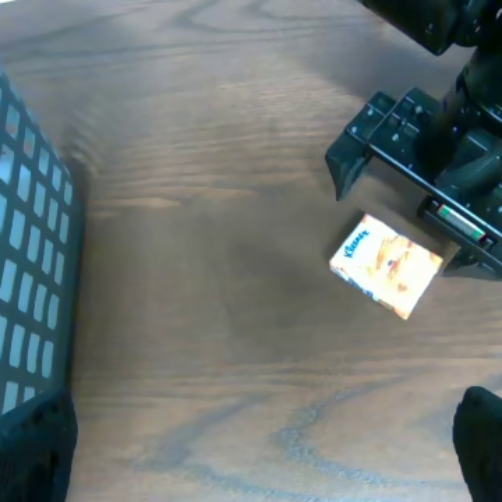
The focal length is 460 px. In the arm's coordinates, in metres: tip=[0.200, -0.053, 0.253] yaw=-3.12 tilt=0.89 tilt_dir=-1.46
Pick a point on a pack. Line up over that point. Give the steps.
Pack: pixel (386, 265)
Spot straight below the gripper: (298, 445)
Gap right in the image ~ 0.073 m
Gap up in the image ~ 0.130 m
Image right, in the arm's axes = (cos(yaw), sin(yaw)) = (cos(-3.12), sin(-3.12)) = (-1.000, -0.022)
Image up, in the arm's axes = (-sin(yaw), cos(yaw)) = (0.022, -1.000)
Move = gap right * image right + gap up * image up = 0.073 * (-1.000, -0.022) + 0.130 * (0.022, -1.000) = (-0.070, -0.132) m
Target = tip + move = (0.200, -0.053) + (-0.070, -0.132) = (0.130, -0.185) m
Distance to move = sqrt((-0.070)**2 + (-0.132)**2) = 0.149 m
Lined up to begin with (within 0.02 m)? 0.149 >= 0.02, so no
